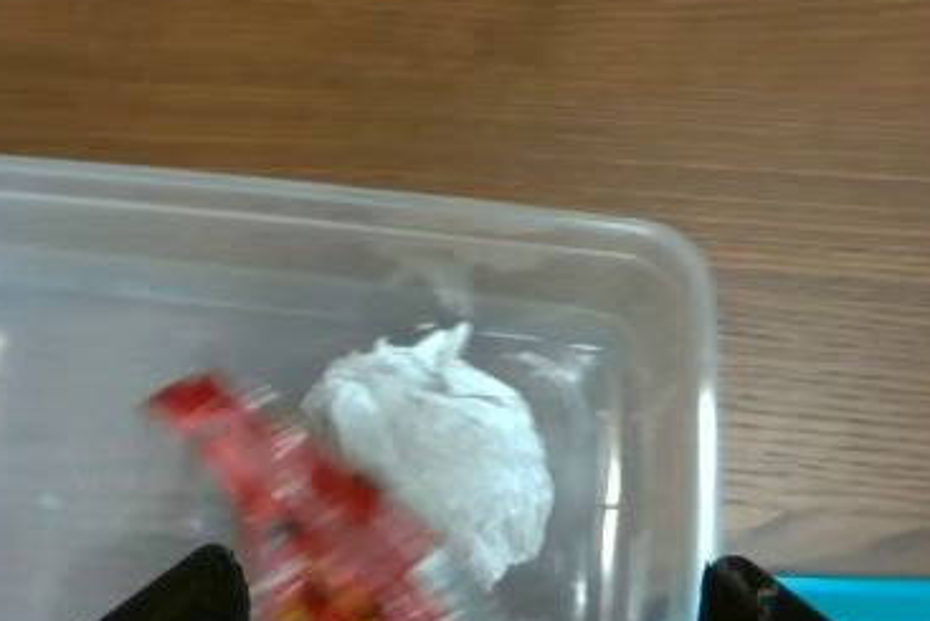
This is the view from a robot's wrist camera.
Quick question, how long is the white tissue @ (426, 422), in centimeters?
8.7 cm

From the camera, how far is the white tissue @ (426, 422), in centimeters?
27.8 cm

